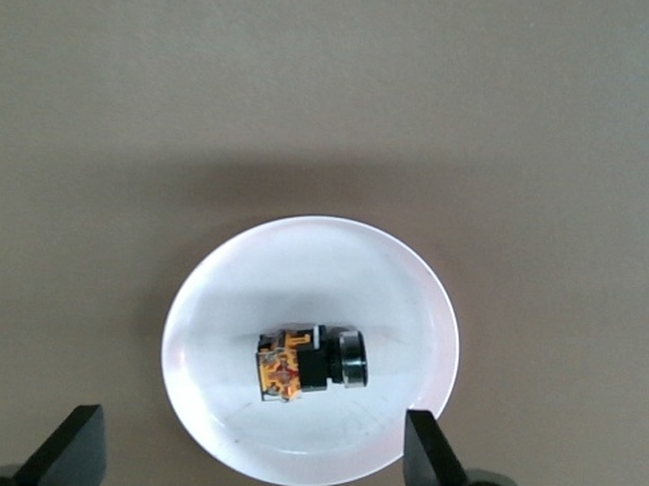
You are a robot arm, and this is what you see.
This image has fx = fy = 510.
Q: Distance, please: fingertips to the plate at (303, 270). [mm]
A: The distance separating the plate at (303, 270) from the fingertips is 165 mm.
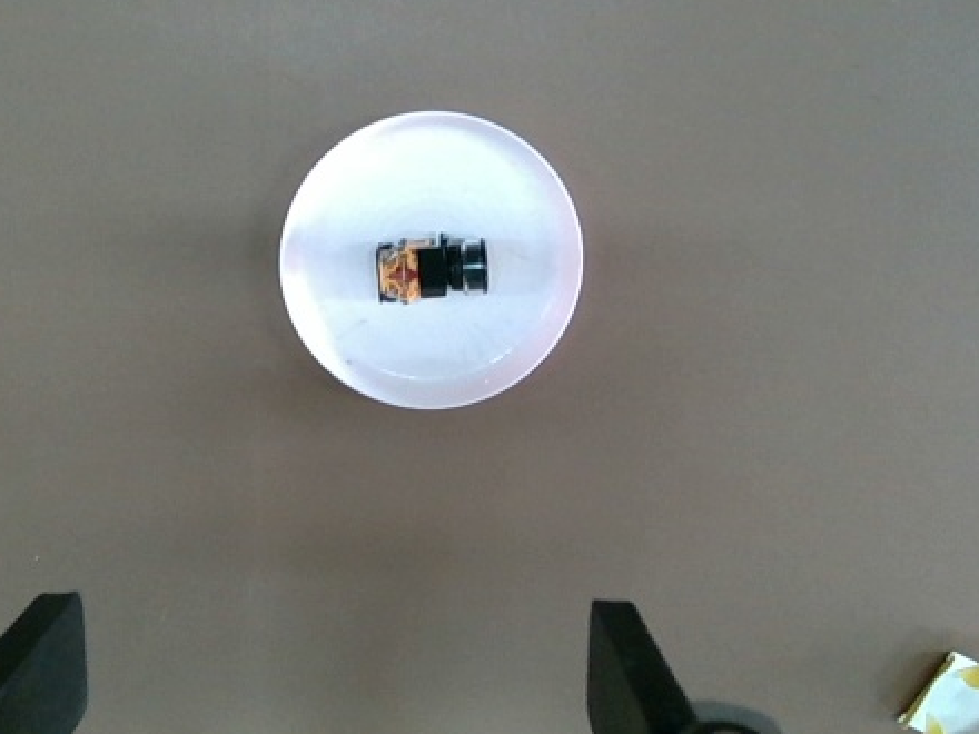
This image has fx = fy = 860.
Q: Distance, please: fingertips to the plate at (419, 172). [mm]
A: The distance separating the plate at (419, 172) from the fingertips is 392 mm.
